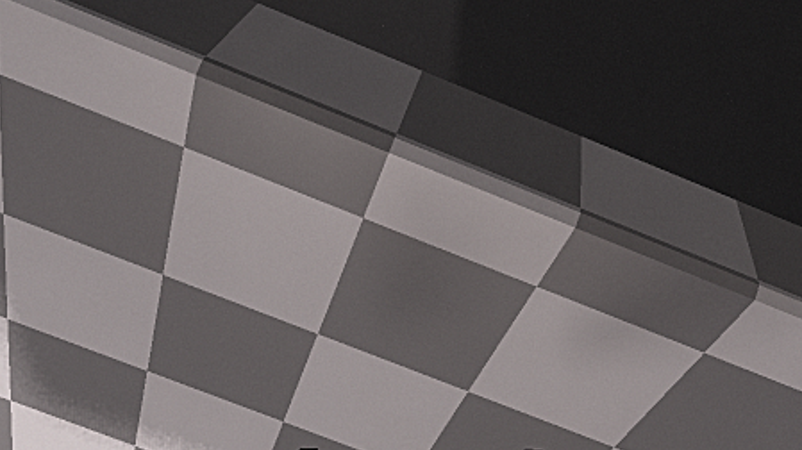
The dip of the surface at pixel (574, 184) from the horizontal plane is 90 degrees.
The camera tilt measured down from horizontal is 50 degrees.
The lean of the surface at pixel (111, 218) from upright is 90 degrees.
